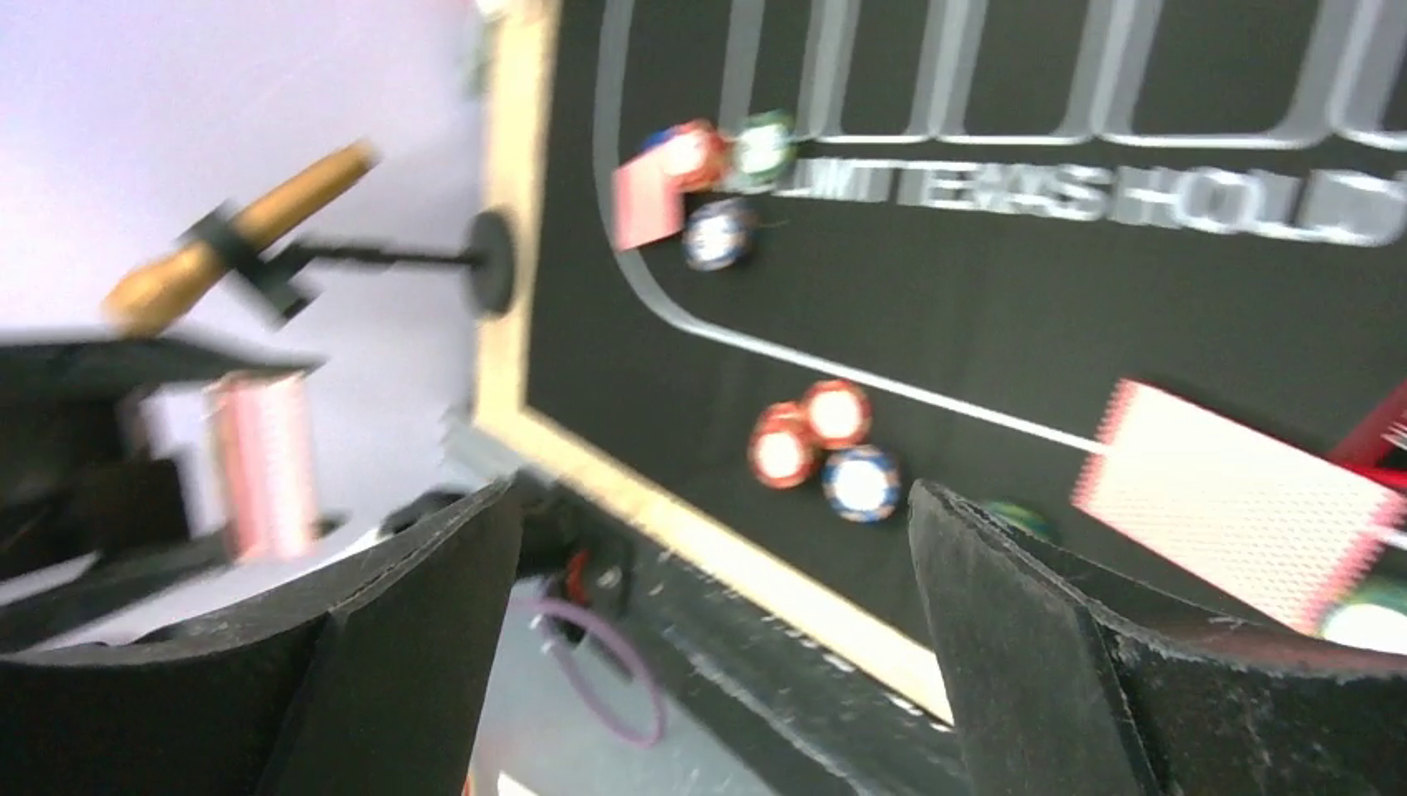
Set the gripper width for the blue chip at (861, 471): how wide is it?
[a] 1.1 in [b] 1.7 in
b

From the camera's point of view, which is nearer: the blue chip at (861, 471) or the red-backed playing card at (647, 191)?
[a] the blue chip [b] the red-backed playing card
a

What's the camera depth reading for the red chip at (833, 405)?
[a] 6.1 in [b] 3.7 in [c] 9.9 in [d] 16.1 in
d

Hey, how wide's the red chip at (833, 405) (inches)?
1.5 in

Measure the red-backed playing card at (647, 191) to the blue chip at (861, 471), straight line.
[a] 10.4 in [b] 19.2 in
a

